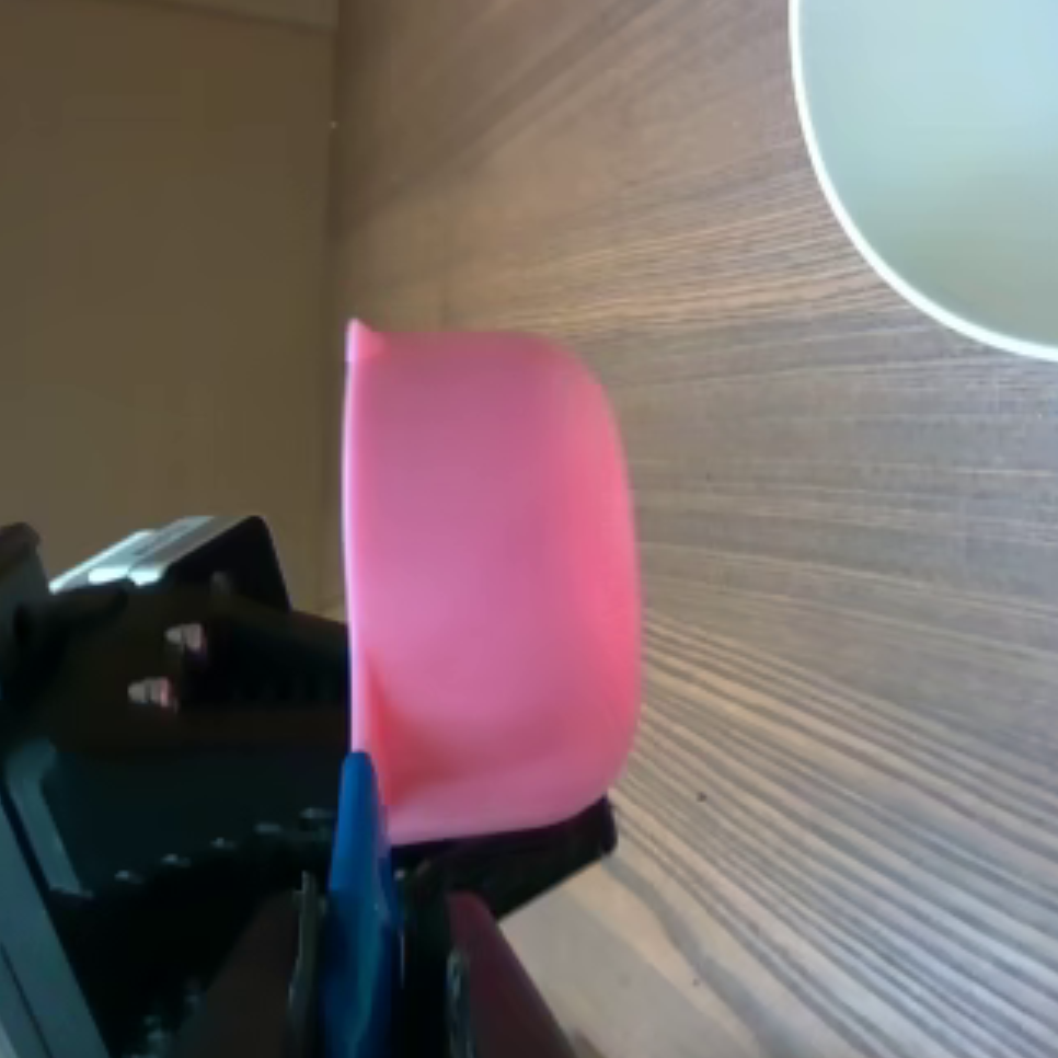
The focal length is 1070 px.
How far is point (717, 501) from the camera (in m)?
0.407
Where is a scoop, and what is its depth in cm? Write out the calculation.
Pixel: (481, 461)
Opposite edges: (481, 334), (503, 829)
Apparent size = √((503 − 481)² + (829 − 334)²) = 495 px
True size ≈ 6.1 cm
Distance = focal length × true size ÷ apparent size = 1070 × 6.1 ÷ 495 = 13.2 cm
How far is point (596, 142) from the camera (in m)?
0.484
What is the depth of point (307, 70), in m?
0.852
